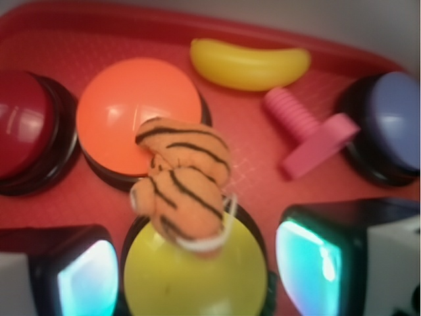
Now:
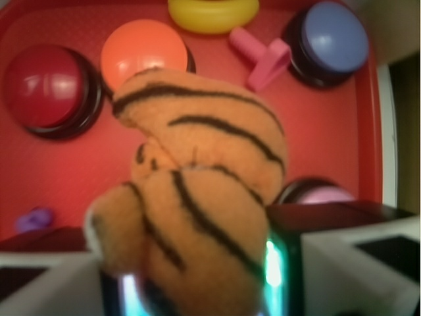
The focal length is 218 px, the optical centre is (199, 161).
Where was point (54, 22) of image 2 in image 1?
[51, 45]
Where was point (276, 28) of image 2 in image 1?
[328, 96]
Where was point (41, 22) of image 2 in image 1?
[36, 43]
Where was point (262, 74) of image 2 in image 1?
[308, 158]
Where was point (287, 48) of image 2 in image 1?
[354, 128]
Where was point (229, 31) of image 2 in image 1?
[265, 91]
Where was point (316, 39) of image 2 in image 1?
[388, 119]
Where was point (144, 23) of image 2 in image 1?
[151, 63]
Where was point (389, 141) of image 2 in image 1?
out of view
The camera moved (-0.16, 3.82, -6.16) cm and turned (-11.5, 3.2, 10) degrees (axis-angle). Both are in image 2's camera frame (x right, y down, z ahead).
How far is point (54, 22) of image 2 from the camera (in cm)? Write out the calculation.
Match in image 1: (51, 45)
Lens distortion: too large to triangulate
Estimated depth ≈ 20.1 cm
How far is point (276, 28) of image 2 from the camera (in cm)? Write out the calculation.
Match in image 1: (328, 96)
Lens distortion: too large to triangulate
Estimated depth ≈ 21.6 cm
